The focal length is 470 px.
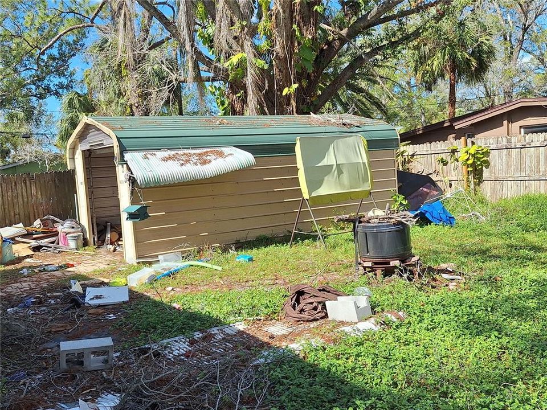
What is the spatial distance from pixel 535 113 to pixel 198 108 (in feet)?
35.7

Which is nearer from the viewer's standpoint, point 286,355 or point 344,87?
point 286,355

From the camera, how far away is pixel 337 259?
26.1 feet

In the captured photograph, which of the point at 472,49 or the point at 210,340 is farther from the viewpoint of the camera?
the point at 472,49

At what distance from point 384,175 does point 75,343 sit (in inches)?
362

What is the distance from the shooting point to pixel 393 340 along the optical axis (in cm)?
438

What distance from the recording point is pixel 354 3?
54.1 ft

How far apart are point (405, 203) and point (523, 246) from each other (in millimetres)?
4103

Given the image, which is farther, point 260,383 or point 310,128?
point 310,128

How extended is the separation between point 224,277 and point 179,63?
969 centimetres

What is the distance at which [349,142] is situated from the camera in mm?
9938

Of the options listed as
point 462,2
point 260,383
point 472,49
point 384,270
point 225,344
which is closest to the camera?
point 260,383

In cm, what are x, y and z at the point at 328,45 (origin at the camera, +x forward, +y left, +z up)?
(1686, -199, 577)

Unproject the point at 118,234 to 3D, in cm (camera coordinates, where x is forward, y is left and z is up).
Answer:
(1154, 384, -74)

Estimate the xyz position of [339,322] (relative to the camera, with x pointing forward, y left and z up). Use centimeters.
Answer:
(502, -71, -126)

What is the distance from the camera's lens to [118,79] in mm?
16719

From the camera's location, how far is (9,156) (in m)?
26.1

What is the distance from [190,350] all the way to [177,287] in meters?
2.45

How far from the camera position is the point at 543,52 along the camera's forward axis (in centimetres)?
2497

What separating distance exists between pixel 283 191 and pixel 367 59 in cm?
865

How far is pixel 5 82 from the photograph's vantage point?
2428 cm

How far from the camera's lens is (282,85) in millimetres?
15203

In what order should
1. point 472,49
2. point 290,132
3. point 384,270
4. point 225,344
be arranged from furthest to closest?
1. point 472,49
2. point 290,132
3. point 384,270
4. point 225,344
